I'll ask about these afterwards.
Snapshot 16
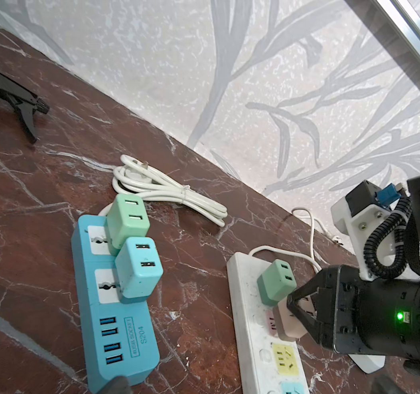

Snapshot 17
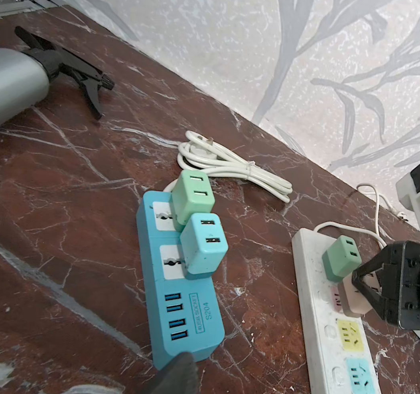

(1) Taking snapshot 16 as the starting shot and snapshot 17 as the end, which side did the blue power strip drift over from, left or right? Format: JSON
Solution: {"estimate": "left"}
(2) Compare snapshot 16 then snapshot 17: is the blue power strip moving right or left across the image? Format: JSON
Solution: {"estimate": "right"}
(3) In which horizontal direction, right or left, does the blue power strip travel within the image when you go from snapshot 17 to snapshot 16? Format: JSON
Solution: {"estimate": "left"}
